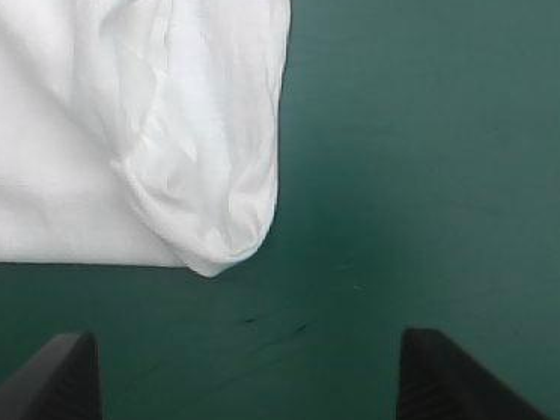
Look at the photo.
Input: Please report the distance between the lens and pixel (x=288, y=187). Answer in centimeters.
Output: 27.9 centimeters
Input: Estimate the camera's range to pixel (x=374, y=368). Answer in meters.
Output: 0.281 meters
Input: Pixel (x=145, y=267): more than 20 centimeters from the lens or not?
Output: yes
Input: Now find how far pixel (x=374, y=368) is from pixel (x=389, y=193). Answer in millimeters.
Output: 65 millimeters
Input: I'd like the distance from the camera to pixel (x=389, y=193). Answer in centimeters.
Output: 27.8 centimeters
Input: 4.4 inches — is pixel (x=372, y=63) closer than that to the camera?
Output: no
